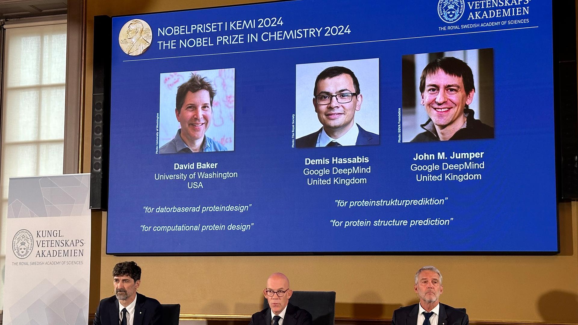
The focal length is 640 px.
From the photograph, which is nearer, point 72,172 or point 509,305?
point 509,305

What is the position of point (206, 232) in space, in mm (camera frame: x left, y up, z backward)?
(631, -533, -4887)

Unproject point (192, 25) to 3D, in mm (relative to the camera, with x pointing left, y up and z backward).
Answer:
(776, 1101, -5145)

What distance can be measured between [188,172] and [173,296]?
0.98 m

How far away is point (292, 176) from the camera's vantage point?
4770 millimetres

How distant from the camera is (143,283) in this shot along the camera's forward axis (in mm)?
5066

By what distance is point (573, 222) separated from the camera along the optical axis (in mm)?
4250

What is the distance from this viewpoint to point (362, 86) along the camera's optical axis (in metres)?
4.72

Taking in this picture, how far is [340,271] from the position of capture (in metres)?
4.65

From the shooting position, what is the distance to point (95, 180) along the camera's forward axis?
5.11m

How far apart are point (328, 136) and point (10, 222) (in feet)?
8.74

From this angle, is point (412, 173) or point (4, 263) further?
point (4, 263)

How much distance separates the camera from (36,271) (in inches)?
197

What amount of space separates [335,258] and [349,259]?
0.10 m

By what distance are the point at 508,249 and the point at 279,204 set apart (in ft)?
5.37

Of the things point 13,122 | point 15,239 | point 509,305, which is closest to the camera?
point 509,305

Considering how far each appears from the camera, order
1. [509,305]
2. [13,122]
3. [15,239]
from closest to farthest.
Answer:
1. [509,305]
2. [15,239]
3. [13,122]

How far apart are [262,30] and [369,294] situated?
7.10ft

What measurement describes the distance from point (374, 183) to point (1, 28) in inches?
158

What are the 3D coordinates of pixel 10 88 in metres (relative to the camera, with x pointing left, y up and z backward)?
(2.68, 0.71, -6.14)

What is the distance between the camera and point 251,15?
504 centimetres

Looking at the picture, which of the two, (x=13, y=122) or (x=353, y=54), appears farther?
(x=13, y=122)

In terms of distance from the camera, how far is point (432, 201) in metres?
4.47
